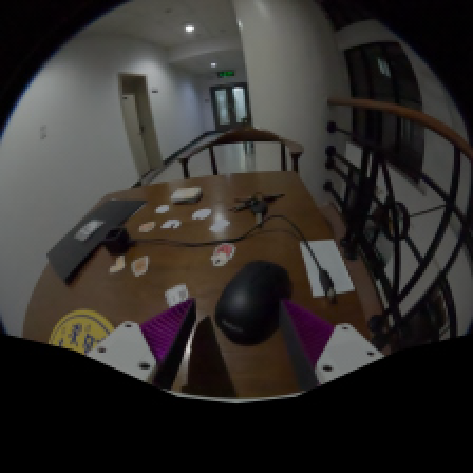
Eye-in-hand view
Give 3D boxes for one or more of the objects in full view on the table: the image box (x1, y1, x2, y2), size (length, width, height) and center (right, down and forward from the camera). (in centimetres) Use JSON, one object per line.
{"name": "black computer mouse", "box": [215, 260, 291, 344], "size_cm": [9.0, 5.9, 4.3], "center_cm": [2.0, 7.0, 18.6]}

